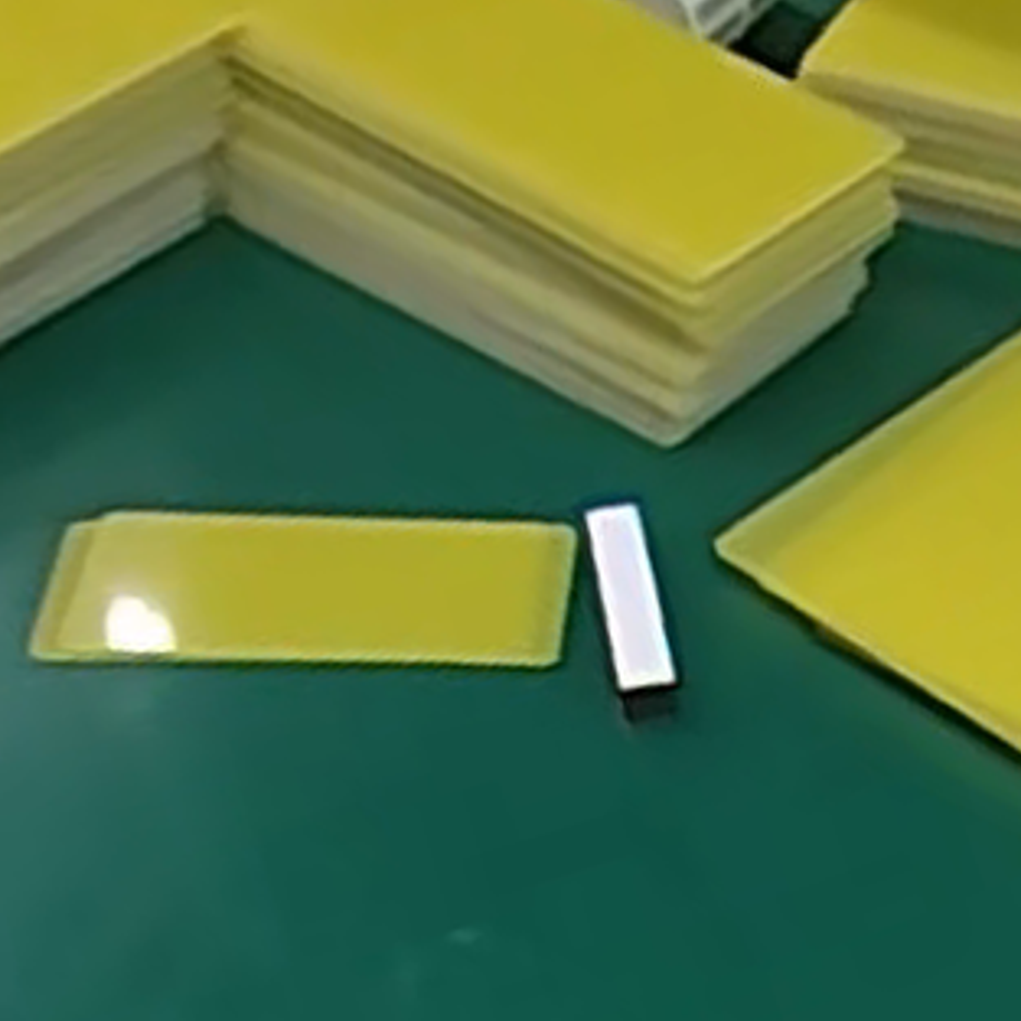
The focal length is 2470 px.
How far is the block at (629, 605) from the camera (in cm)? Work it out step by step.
Edge pixels: (609, 503), (650, 700)
Actual span ≈ 3.9 cm
Apparent span = √((650 − 609)² + (700 − 503)²) = 201 px
Distance from the camera = focal length × actual span / apparent span = 2470 × 3.9 / 201 = 47.9 cm
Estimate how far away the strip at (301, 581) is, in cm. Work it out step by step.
Edge pixels: (44, 588), (573, 591)
Actual span ≈ 10.7 cm
Apparent span = √((573 − 44)² + (591 − 588)²) = 529 px
Distance from the camera = focal length × actual span / apparent span = 2470 × 10.7 / 529 = 50.0 cm
